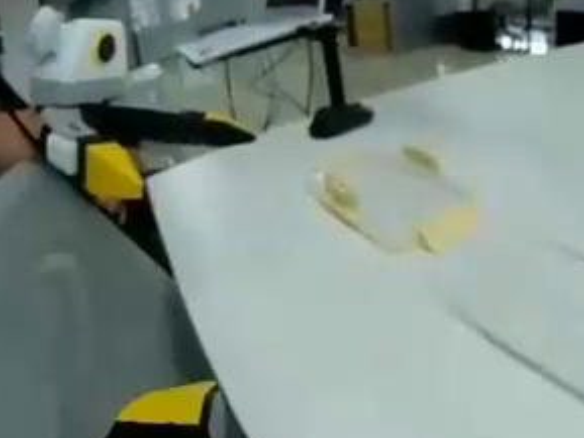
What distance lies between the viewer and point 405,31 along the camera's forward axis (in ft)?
14.965

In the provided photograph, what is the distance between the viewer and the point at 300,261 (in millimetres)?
361

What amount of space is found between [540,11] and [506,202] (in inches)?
200.03

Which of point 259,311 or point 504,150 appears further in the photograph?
point 504,150

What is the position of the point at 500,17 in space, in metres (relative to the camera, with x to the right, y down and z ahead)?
(2.343, -2.416, 4.200)

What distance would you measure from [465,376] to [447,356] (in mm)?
20

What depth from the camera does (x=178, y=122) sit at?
321mm

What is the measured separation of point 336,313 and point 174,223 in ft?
0.831

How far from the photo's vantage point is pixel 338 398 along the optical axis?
0.233m

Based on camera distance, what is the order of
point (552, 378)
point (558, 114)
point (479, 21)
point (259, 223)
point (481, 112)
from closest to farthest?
point (552, 378)
point (259, 223)
point (558, 114)
point (481, 112)
point (479, 21)

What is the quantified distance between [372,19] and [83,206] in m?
5.056

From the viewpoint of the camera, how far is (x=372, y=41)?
482.3 centimetres

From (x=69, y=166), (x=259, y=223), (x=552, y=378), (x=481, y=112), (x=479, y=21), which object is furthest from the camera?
(x=479, y=21)

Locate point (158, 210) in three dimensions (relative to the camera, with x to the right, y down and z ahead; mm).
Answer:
(-168, -8, 517)

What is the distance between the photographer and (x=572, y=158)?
396mm

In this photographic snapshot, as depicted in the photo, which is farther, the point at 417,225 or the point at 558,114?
the point at 558,114

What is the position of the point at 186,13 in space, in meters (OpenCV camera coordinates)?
(-1.527, -2.588, 5.053)

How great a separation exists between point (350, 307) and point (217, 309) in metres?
0.107

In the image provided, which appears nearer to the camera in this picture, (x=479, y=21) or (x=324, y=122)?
(x=324, y=122)

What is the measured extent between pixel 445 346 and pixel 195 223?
12.10 inches

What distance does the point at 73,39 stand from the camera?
0.279 m

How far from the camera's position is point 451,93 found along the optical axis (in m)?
0.683

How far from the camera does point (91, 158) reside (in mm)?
257
